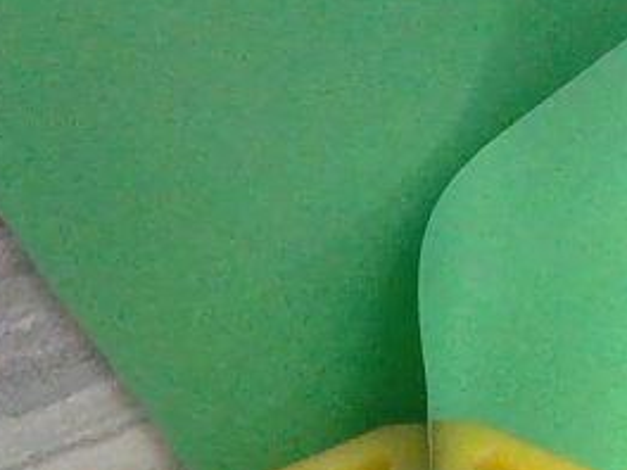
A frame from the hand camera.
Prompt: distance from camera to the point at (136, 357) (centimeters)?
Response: Around 9.0 centimeters.

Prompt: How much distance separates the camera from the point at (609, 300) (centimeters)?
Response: I'd say 10.6 centimeters.

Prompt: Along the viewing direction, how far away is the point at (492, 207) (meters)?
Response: Roughly 0.100 meters from the viewpoint.

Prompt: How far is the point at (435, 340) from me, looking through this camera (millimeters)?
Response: 100 millimeters or so.

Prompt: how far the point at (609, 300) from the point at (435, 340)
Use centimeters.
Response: It comes to 2.2 centimeters.

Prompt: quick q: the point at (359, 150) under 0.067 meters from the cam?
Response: No.

